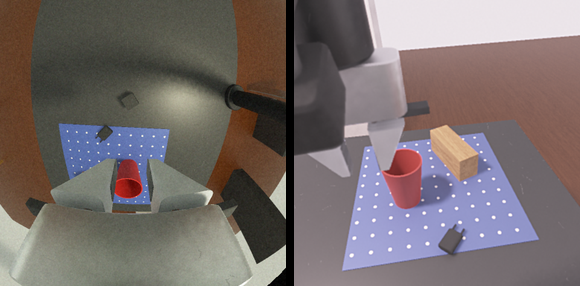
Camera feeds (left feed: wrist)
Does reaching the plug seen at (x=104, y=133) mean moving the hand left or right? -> It's left for the plug seen at (x=104, y=133).
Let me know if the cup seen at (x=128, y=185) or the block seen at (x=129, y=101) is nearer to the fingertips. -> The block.
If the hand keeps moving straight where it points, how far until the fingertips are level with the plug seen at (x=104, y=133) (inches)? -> 11.2 inches in the pointing direction.
